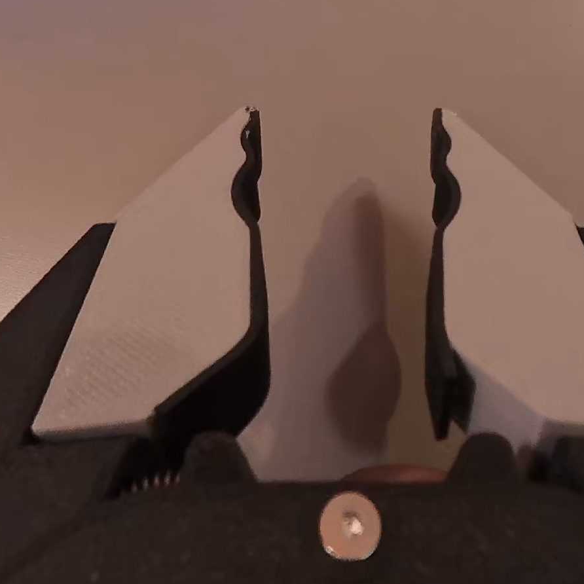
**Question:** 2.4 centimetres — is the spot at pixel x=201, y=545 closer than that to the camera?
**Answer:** no

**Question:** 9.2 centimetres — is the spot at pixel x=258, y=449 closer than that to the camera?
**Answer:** no

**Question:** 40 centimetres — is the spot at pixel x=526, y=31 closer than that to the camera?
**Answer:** yes

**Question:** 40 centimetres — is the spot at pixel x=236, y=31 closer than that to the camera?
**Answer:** yes

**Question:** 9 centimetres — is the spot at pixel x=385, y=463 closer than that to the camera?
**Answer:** no

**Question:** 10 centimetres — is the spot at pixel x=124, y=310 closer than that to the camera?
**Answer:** yes

